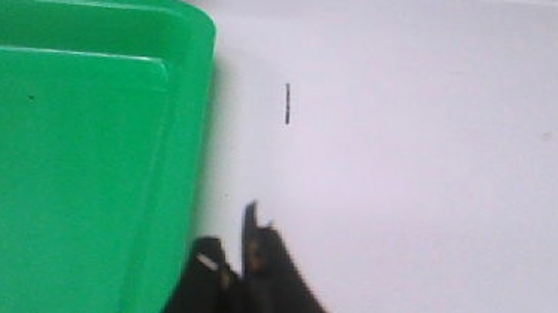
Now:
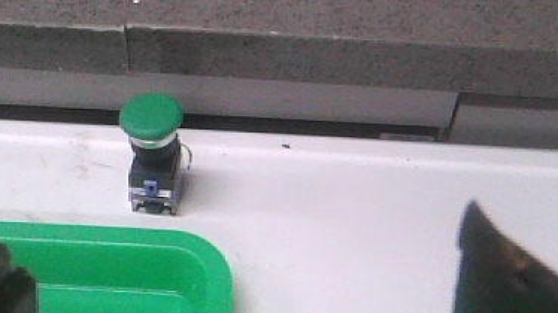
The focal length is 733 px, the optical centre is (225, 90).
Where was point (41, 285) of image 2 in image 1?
[18, 46]
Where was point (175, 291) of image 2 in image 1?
[156, 58]
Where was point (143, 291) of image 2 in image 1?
[124, 58]
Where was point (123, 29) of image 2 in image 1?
out of view
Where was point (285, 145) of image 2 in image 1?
out of view
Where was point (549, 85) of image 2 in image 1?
out of view
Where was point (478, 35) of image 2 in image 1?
out of view
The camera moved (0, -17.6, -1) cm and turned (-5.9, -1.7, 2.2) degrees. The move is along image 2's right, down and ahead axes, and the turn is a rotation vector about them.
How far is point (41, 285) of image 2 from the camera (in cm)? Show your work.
In image 1: (18, 46)
Lens distortion: small
Corrected for the turn = (18, 46) rotated by (5.9, 1.7, -2.2) degrees = (36, -22)
Disparity in y = -22 - 285 = -307 px
Pixels from centre = -22 - 90 = -112 px
Depth = (focal length · move down - pixels from centre · move ahead) / disparity = (733 · (-17.6) - (-112) · (-1)) / (-307) = (-12900.8 - 112) / (-307) = -13012.8 / (-307) = 42.4 cm
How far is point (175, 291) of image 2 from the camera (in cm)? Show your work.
In image 1: (156, 58)
Lens distortion: small
Corrected for the turn = (156, 58) rotated by (5.9, 1.7, -2.2) degrees = (175, -16)
Disparity in y = -16 - 291 = -307 px
Pixels from centre = -16 - 90 = -106 px
Depth = (focal length · move down - pixels from centre · move ahead) / disparity = (733 · (-17.6) - (-106) · (-1)) / (-307) = (-12900.8 - 106) / (-307) = -13006.8 / (-307) = 42.4 cm
